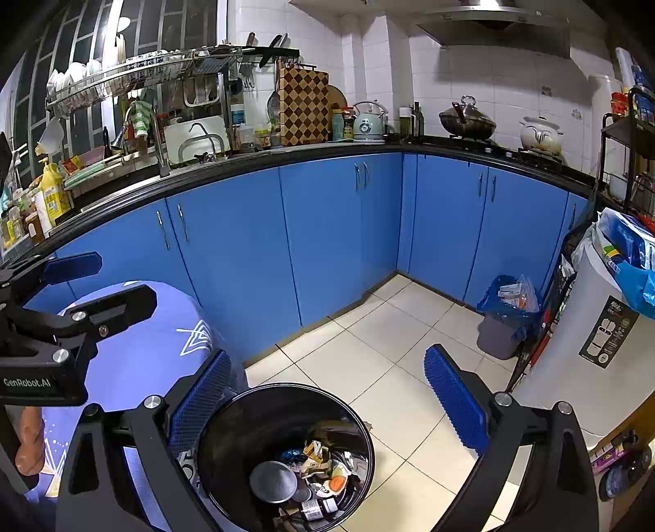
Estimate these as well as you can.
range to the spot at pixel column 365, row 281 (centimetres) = 127.7
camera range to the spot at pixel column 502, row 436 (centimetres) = 4.8
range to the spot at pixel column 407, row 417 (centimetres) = 74.6
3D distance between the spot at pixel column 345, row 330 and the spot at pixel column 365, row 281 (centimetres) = 28.4
